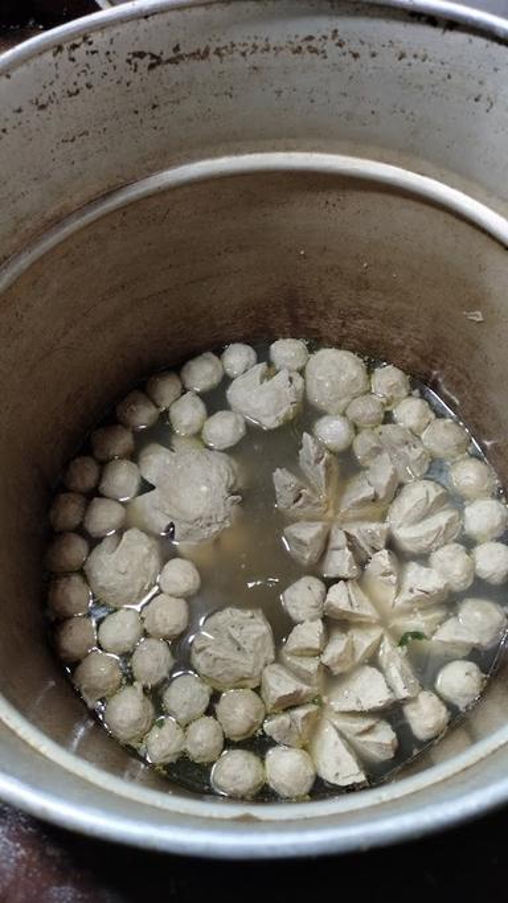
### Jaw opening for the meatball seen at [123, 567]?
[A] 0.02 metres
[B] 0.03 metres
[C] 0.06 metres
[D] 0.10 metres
C

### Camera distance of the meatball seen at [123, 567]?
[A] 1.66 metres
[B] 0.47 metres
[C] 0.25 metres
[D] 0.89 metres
D

